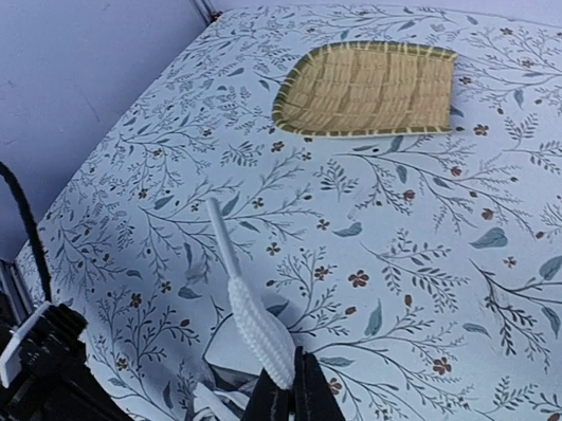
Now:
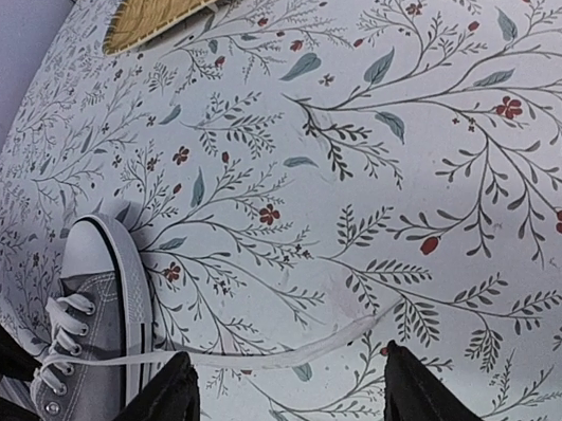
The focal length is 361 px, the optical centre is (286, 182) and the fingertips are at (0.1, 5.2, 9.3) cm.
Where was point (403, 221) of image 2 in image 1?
[541, 397]
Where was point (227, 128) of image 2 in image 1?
[413, 272]
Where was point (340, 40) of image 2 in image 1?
[525, 226]
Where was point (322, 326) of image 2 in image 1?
out of view
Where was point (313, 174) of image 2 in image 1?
[486, 343]
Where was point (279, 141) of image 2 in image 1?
[462, 304]
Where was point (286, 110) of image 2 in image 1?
[472, 277]
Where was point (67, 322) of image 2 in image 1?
[222, 413]
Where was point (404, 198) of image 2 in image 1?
[547, 380]
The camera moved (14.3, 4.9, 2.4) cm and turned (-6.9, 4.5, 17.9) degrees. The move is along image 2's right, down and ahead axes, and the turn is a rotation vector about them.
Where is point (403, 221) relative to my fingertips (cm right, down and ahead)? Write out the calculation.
Match in image 1: (541, 397)
Lens distortion: too large to triangulate
Depth by eye ≈ 18.9 cm
Right of the camera ≈ 6.4 cm
Down from the camera ≈ 2.1 cm
From the fingertips = (right, down, depth) - fingertips = (6.4, 2.1, 18.9) - (0.1, 5.2, 9.3) = (6.3, -3.1, 9.6) cm
Between the fingers? no
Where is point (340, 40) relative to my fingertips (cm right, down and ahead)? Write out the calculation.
Match in image 1: (525, 226)
Lens distortion: too large to triangulate
Depth by eye ≈ 25.3 cm
Right of the camera ≈ 4.0 cm
Down from the camera ≈ -10.6 cm
From the fingertips = (right, down, depth) - fingertips = (4.0, -10.6, 25.3) - (0.1, 5.2, 9.3) = (3.9, -15.8, 16.0) cm
Between the fingers? no
